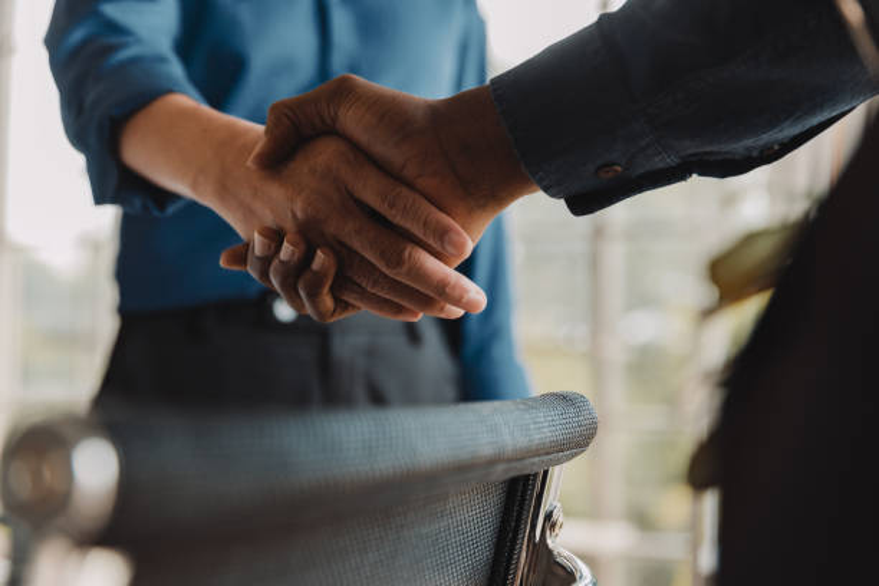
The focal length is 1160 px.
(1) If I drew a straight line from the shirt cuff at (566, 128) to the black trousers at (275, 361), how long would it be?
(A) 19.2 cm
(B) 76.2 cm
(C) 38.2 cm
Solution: C
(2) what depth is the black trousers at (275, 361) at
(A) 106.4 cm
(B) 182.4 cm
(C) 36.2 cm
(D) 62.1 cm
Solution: A
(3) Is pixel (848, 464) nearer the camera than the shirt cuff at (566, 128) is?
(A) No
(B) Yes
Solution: B
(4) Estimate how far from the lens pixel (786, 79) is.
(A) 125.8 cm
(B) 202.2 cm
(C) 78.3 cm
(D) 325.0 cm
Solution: C
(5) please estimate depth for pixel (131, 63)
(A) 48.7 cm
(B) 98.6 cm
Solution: B
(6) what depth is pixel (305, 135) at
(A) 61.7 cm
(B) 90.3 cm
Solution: B
